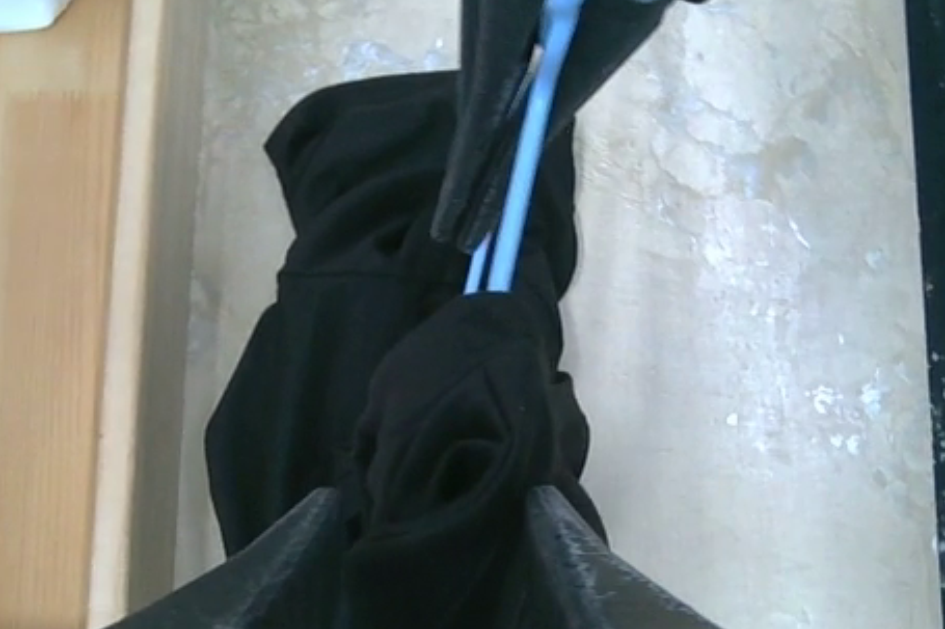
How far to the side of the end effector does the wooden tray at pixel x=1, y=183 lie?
22.7 cm to the left
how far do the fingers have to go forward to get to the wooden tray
25.6 cm
